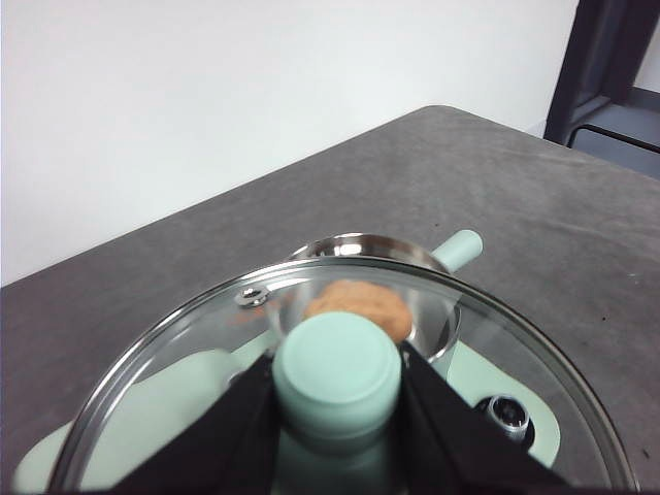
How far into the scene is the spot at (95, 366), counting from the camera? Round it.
The depth is 0.49 metres.

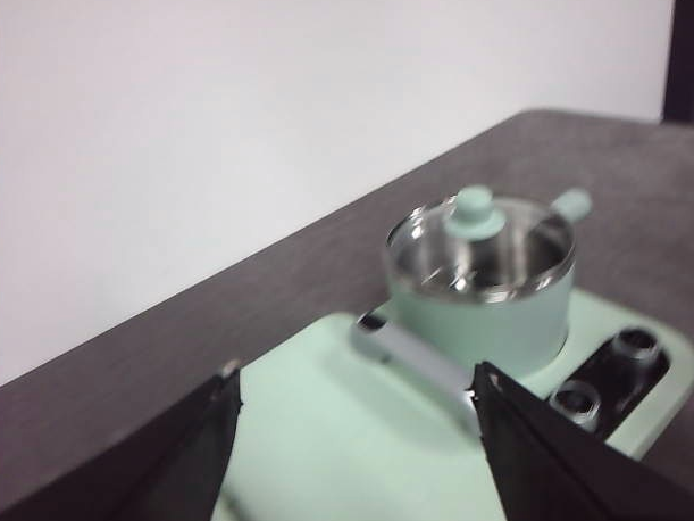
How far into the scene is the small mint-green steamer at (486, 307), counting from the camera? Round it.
The depth is 0.38 metres.

